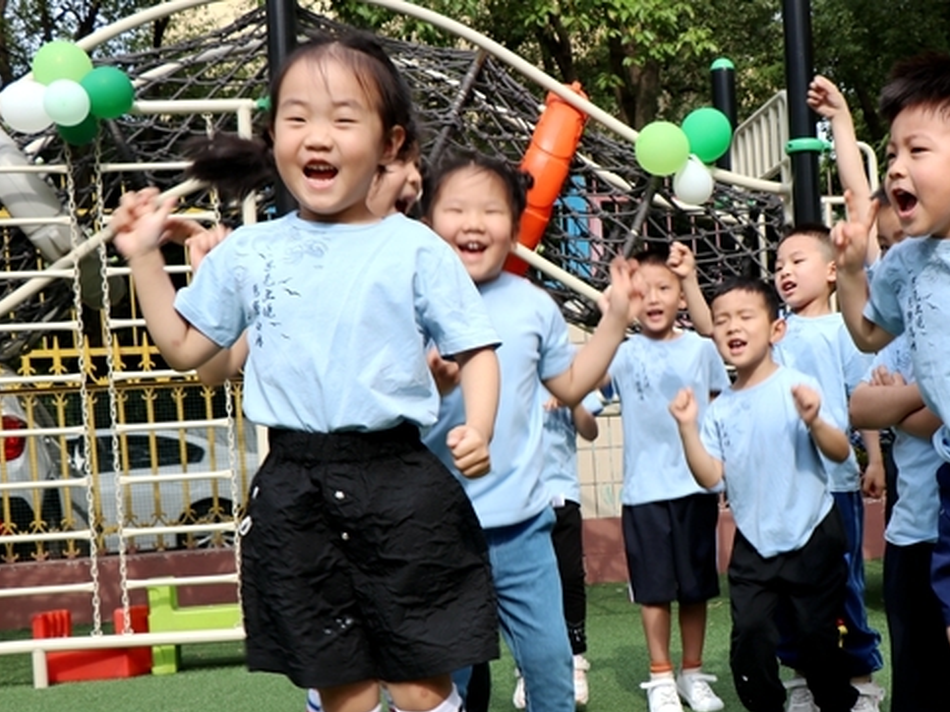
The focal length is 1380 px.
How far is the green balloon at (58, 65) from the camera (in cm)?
598.4
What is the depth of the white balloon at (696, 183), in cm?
680.5
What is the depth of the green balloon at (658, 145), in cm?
661.3
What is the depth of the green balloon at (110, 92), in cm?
593.8
